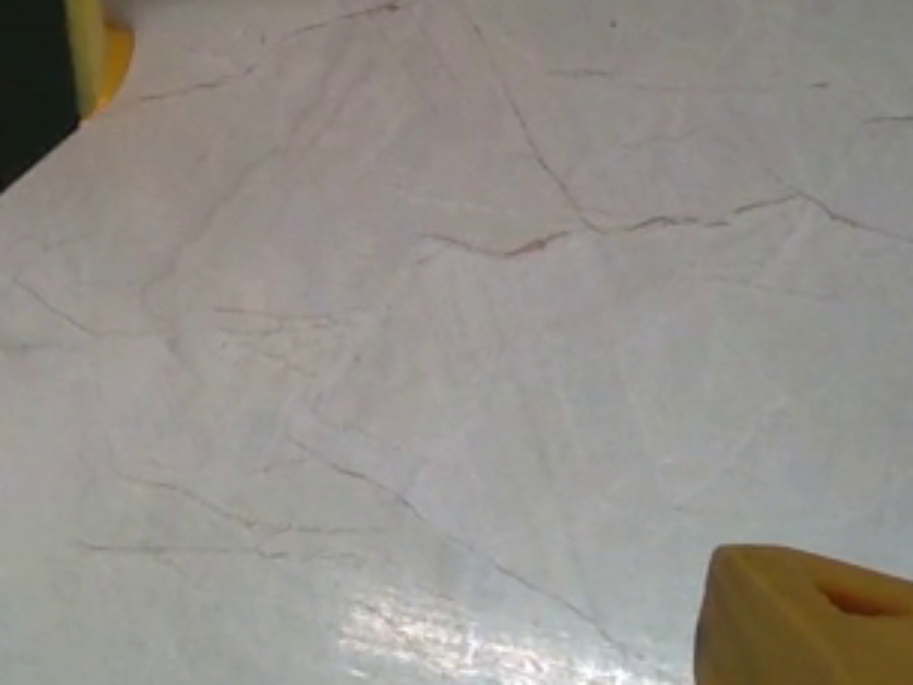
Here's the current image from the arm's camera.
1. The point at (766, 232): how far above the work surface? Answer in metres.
0.000
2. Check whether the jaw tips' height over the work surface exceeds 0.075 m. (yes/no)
Yes.
